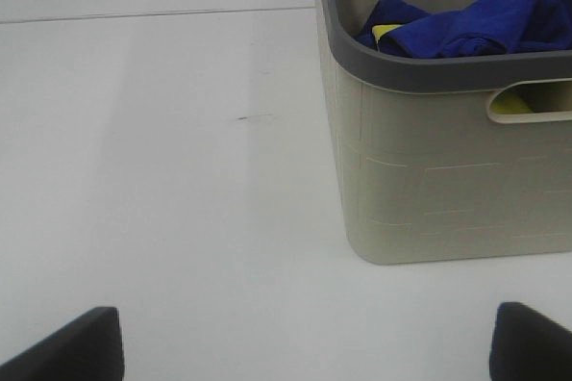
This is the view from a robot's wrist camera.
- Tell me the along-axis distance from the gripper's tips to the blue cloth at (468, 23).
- 34.3 cm.
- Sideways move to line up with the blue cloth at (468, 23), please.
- 14.8 cm to the right.
